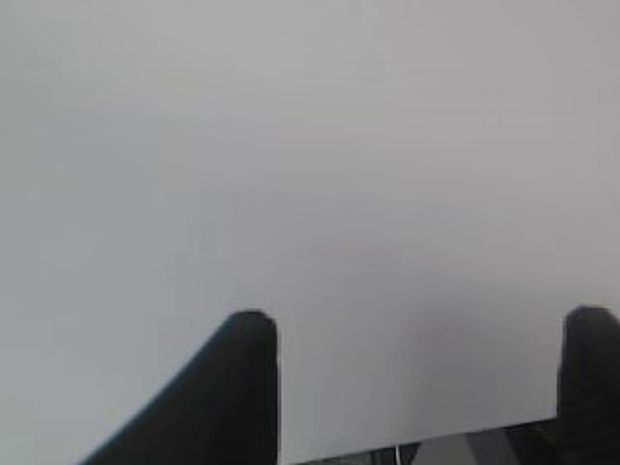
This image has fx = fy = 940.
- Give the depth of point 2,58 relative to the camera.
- 34.2 cm from the camera.
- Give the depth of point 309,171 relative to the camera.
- 34.6 cm from the camera.
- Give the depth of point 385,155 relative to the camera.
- 34.4 cm from the camera.
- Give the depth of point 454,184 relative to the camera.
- 34.6 cm from the camera.
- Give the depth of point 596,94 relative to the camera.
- 34.0 cm from the camera.
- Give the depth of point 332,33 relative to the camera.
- 33.8 cm from the camera.
